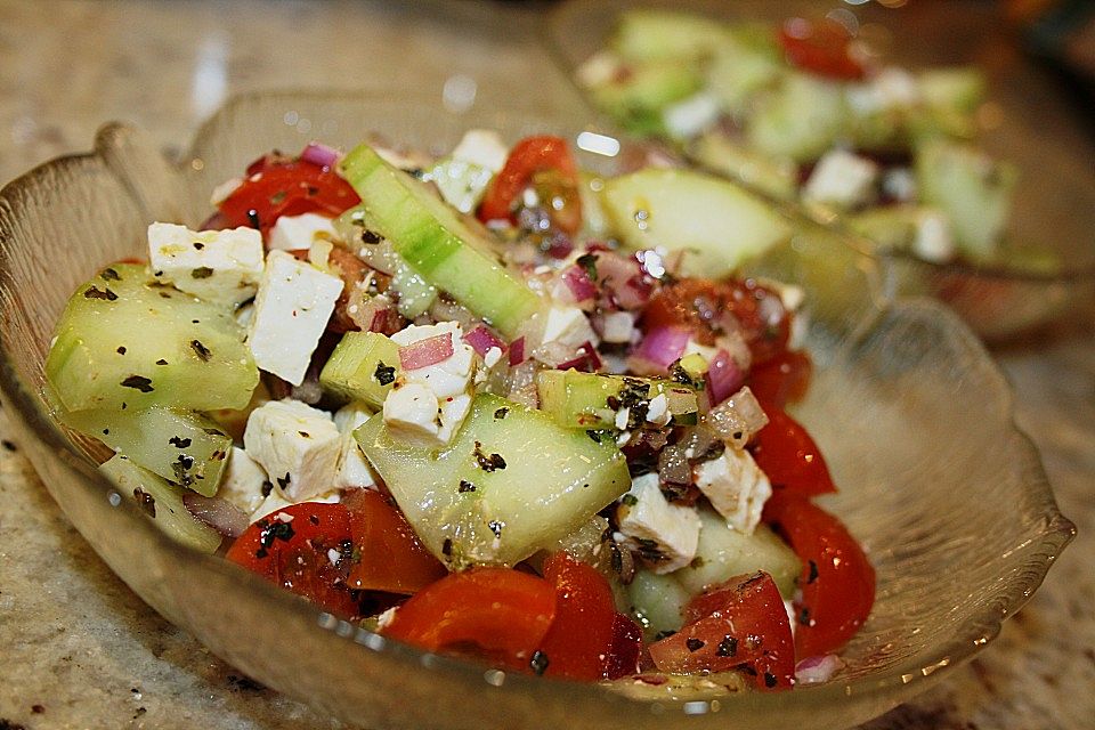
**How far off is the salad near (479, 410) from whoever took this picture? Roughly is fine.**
232 millimeters

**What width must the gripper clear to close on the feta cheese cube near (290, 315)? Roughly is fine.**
11 millimeters

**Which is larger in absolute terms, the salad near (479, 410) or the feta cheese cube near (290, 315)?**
the salad

